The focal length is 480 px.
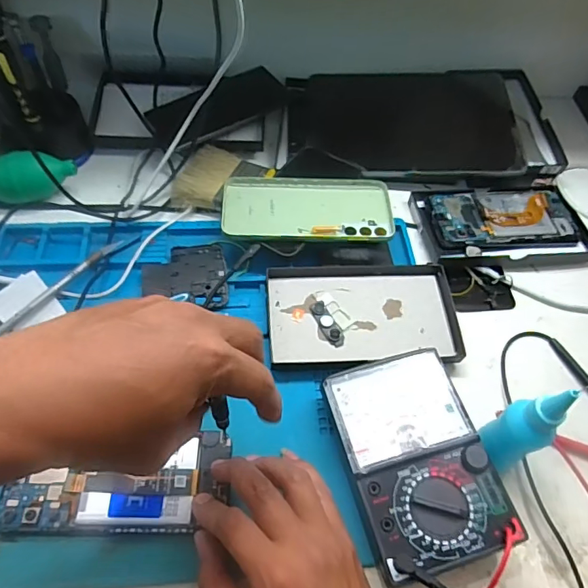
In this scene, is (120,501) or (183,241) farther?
(183,241)

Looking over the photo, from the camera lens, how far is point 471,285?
0.49 meters

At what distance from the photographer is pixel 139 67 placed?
0.46 m

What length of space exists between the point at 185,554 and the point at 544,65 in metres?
0.74

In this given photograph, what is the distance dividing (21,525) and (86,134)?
15.33 inches

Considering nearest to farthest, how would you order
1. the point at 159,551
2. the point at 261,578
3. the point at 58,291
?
the point at 261,578
the point at 159,551
the point at 58,291

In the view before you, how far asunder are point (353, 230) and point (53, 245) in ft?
0.96

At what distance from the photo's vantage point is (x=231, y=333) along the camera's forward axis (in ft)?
0.88

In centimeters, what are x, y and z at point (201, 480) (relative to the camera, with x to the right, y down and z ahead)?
(-6.9, 13.9, 35.8)

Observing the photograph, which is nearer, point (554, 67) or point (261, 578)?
point (261, 578)

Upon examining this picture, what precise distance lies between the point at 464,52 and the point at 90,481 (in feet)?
2.45

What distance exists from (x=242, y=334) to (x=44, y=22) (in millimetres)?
399

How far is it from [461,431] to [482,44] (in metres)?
0.60

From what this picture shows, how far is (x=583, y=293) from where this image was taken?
491 millimetres

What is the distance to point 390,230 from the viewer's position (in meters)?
0.47

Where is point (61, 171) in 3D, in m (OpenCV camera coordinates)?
(-0.234, -0.124, 0.485)

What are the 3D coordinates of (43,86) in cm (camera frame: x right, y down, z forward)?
(-24.0, -19.9, 46.1)

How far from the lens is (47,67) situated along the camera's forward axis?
0.49 meters

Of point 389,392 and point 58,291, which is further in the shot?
point 58,291

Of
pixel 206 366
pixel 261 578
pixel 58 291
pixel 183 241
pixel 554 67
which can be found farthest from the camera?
pixel 554 67

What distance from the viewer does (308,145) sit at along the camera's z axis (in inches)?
21.88

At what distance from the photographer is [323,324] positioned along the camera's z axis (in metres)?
0.43

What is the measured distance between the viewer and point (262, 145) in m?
0.56
